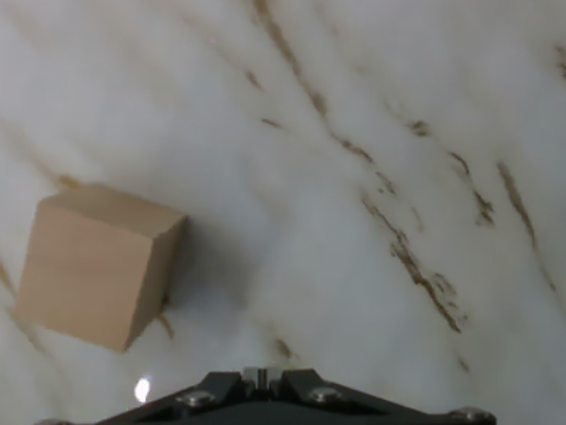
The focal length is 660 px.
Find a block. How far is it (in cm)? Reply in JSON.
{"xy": [103, 233], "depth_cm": 29.7}
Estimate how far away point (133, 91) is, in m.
0.343
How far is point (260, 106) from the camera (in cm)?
33.5
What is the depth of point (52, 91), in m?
0.349
